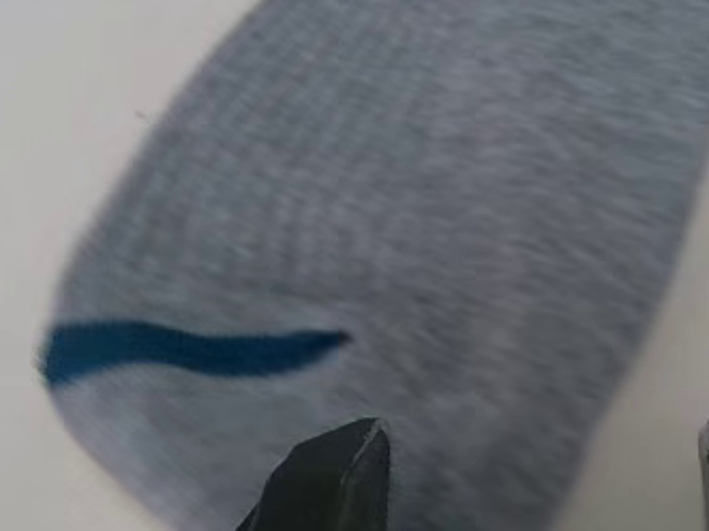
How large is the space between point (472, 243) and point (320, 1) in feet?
0.181

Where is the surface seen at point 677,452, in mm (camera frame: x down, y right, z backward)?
(22, 39, -97)

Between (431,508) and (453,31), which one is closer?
(431,508)

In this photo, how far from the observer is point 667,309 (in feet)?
0.340

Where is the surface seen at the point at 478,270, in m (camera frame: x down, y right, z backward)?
(0.001, 0.015, -0.105)

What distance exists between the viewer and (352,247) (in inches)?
4.36

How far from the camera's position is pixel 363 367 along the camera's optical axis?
0.101m

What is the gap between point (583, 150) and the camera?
0.114 meters

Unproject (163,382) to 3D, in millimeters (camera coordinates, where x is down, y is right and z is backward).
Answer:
(15, -24, -110)

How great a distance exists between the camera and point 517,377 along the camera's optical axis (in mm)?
95

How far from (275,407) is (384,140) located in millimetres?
43

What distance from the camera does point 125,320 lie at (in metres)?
0.114

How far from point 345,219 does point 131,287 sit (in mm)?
30

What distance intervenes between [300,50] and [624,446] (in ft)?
0.260

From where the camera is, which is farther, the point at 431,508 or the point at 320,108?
the point at 320,108

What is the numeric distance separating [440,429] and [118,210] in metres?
0.064

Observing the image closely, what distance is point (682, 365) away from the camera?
0.100m

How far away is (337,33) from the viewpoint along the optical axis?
0.138m

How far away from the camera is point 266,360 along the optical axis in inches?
4.18

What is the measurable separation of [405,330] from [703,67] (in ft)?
0.193
